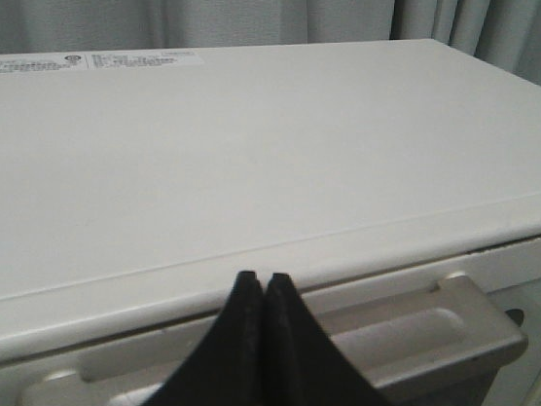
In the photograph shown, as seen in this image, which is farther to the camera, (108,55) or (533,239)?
(108,55)

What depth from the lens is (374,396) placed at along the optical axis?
7.0cm

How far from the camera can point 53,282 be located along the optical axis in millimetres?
119

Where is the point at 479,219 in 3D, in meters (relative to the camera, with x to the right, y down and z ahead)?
(0.071, 0.006, 0.167)

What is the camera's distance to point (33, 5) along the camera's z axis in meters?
0.34

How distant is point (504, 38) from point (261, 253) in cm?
50.2

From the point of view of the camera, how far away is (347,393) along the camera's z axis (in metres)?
0.07

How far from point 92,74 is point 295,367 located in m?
0.25

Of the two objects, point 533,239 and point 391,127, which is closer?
point 533,239

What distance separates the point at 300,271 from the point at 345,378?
5.5cm

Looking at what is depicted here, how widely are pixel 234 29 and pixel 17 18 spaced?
161mm

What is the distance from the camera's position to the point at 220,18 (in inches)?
14.78

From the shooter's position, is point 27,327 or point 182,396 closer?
point 182,396

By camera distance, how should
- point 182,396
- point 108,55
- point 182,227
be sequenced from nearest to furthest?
point 182,396 < point 182,227 < point 108,55

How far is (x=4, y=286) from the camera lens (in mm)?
117

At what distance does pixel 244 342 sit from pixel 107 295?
1.83 inches

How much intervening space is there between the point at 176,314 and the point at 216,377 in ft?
0.15

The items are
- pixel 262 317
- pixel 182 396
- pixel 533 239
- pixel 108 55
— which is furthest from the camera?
pixel 108 55

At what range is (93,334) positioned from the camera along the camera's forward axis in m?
0.11

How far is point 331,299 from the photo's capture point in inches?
5.33

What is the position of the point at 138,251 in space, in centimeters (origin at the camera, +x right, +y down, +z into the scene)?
(-3.6, 1.3, 13.2)

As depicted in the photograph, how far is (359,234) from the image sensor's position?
148 mm

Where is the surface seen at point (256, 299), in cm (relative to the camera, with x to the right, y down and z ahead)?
(-0.3, 2.0, 10.0)
